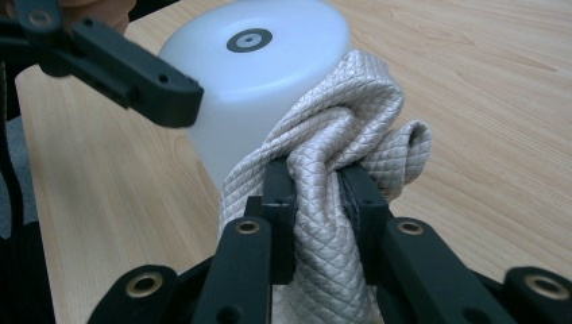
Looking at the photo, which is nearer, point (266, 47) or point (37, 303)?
point (266, 47)

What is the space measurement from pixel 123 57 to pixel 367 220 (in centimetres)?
8.7

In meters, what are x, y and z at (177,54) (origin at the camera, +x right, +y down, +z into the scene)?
(-0.045, -0.045, 0.122)

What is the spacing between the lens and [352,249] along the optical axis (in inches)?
2.98

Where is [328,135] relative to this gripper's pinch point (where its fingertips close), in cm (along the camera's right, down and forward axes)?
(0.4, -1.4, -2.3)

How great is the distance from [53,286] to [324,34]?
233mm

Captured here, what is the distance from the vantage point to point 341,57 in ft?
0.318

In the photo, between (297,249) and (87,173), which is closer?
(297,249)

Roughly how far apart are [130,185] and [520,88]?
13.12 inches

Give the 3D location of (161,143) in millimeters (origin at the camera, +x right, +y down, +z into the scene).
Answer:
(-114, -16, 270)

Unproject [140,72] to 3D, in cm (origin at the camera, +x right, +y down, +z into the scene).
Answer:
(-4.5, -2.8, 9.1)

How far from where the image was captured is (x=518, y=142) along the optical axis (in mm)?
208

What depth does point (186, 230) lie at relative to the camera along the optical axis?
207mm

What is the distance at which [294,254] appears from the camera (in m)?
0.078

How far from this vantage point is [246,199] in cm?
9.8

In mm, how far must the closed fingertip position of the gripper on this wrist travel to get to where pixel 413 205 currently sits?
111

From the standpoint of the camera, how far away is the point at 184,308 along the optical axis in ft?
0.194

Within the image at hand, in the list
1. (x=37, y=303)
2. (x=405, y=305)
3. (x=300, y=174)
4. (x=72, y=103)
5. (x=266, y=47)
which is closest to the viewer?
(x=405, y=305)

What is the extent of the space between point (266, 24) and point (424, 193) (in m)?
0.146

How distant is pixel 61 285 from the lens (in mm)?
196

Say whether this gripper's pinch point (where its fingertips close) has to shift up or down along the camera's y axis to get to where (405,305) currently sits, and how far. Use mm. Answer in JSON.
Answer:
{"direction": "down", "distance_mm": 23}

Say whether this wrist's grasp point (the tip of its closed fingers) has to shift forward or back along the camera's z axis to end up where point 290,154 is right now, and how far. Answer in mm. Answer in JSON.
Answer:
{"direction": "back", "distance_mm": 21}

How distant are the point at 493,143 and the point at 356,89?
0.588ft

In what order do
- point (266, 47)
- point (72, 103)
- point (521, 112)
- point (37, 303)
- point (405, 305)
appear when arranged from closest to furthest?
point (405, 305) < point (266, 47) < point (521, 112) < point (37, 303) < point (72, 103)

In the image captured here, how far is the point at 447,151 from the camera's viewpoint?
213 mm

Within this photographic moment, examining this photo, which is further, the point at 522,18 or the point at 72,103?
the point at 72,103

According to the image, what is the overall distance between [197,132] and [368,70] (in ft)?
0.230
